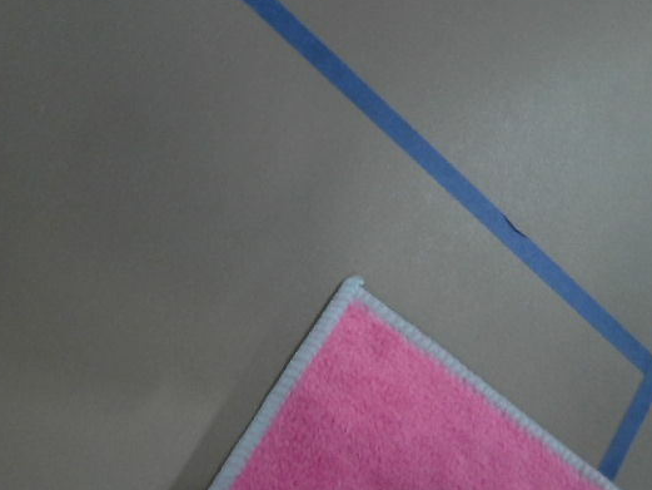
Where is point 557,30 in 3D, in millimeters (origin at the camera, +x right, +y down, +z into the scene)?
(106, -98, 271)

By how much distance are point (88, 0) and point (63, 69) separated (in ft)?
0.089

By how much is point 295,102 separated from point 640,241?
0.174 m

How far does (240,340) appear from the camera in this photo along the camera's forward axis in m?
0.209

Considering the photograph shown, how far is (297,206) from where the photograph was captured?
0.726 ft

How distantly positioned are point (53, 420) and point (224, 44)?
0.146 meters

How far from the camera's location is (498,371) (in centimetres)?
24.2

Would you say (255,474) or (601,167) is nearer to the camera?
(255,474)

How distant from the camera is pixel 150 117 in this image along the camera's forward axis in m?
0.207

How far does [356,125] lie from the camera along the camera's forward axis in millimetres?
233

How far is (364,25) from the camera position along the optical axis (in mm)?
239

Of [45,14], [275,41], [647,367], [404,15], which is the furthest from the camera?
[647,367]

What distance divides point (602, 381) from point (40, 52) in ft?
0.857

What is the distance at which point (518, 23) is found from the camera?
26.4 centimetres

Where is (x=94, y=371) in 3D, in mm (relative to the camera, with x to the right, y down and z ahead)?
(-78, 42, 192)

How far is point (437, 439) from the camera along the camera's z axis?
22.7 cm

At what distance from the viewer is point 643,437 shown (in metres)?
0.264

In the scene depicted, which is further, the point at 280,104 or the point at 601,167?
the point at 601,167

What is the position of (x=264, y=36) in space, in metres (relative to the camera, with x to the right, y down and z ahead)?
(-0.024, -0.080, 0.224)

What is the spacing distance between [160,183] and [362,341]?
95 millimetres

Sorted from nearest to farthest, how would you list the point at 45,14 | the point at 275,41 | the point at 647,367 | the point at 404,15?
the point at 45,14, the point at 275,41, the point at 404,15, the point at 647,367

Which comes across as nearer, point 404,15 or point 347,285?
point 347,285

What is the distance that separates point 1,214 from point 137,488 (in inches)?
3.98
